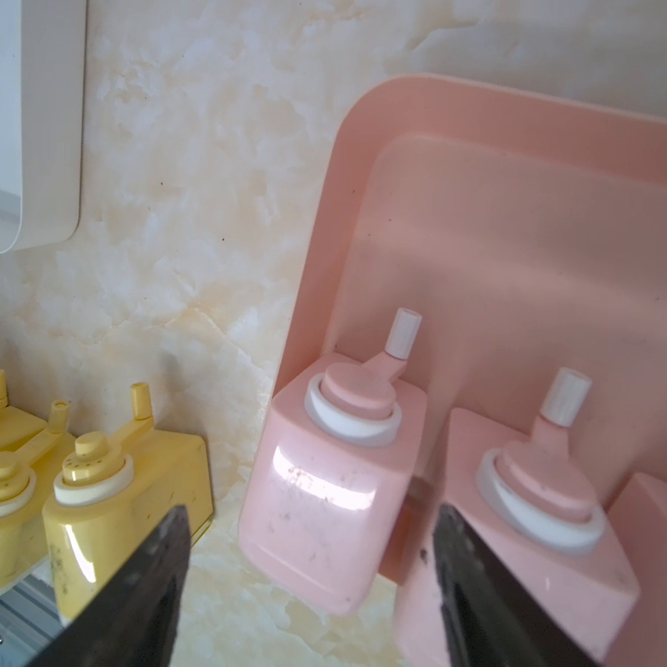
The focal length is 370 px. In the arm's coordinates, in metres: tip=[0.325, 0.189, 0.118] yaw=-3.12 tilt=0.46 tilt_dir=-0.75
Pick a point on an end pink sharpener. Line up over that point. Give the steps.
End pink sharpener: at (343, 427)
Where the gripper would land: (342, 476)
Offset right in the picture ~ -0.002 m
Offset up in the picture ~ 0.014 m
Picture right, in the arm's axes = (cos(yaw), sin(yaw)) = (cos(-3.12), sin(-3.12)) = (-1.000, -0.022)
Picture up, in the arm's axes = (-sin(yaw), cos(yaw)) = (0.022, -1.000)
Move = offset right * picture right + offset up * picture up = -0.002 * (-1.000, -0.022) + 0.014 * (0.022, -1.000) = (0.002, -0.014) m
Target = tip + move = (0.325, 0.189) + (0.002, -0.014) = (0.327, 0.175) m
Length of the move = sqrt(0.002**2 + (-0.014)**2) = 0.014 m
Lined up already (within 0.02 m)? 0.014 < 0.02, so yes
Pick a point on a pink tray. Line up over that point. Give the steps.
Pink tray: at (632, 248)
Where the gripper would land: (342, 476)
Offset right in the picture ~ 0.097 m
Offset up in the picture ~ 0.069 m
Picture right, in the arm's axes = (cos(yaw), sin(yaw)) = (cos(-3.12), sin(-3.12)) = (-1.000, -0.022)
Picture up, in the arm's axes = (-sin(yaw), cos(yaw)) = (0.022, -1.000)
Move = offset right * picture right + offset up * picture up = 0.097 * (-1.000, -0.022) + 0.069 * (0.022, -1.000) = (-0.095, -0.071) m
Target = tip + move = (0.325, 0.189) + (-0.095, -0.071) = (0.230, 0.118) m
Length of the move = sqrt((-0.095)**2 + (-0.071)**2) = 0.119 m
Lined up already (within 0.02 m)? 0.119 >= 0.02, so no
